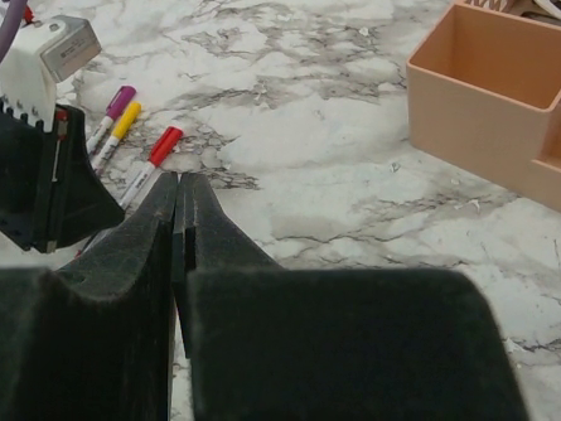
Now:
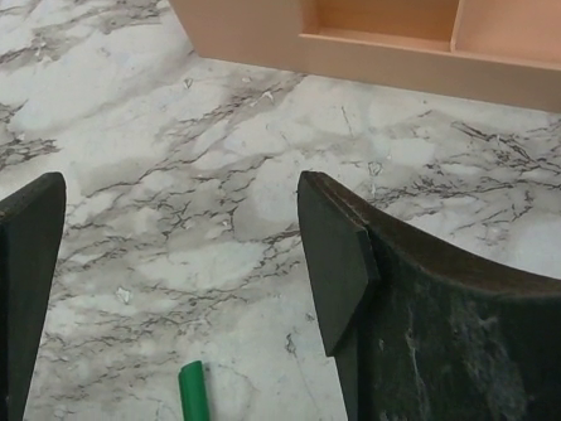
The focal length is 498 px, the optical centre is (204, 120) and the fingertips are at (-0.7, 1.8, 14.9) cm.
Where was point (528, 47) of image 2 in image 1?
out of view
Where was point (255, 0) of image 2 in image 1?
[499, 118]
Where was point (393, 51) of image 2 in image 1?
out of view
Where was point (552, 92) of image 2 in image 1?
out of view
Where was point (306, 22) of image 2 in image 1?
[542, 150]
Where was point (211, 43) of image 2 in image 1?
[431, 140]
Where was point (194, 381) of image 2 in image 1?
out of view
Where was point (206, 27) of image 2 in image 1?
[431, 124]
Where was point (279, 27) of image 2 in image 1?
[512, 147]
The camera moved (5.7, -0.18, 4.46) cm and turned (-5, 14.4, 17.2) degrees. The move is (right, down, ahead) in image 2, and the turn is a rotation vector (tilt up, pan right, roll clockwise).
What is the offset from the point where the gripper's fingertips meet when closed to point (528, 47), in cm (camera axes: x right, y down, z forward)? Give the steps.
Same point in image 1: out of view, so can't triangulate
Depth by eye ≈ 26.0 cm
Right of the camera ≈ 17.2 cm
Down from the camera ≈ -3.9 cm
Offset = (right, down, depth) − fingertips = (17.2, -3.9, 26.0) − (-0.7, 1.8, 14.9) = (17.9, -5.7, 11.1) cm
Between the fingers? no
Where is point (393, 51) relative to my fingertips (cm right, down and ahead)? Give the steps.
Same point in image 1: out of view, so can't triangulate
Depth by eye ≈ 26.8 cm
Right of the camera ≈ 10.3 cm
Down from the camera ≈ -3.8 cm
Offset = (right, down, depth) − fingertips = (10.3, -3.8, 26.8) − (-0.7, 1.8, 14.9) = (11.0, -5.6, 11.9) cm
Between the fingers? no
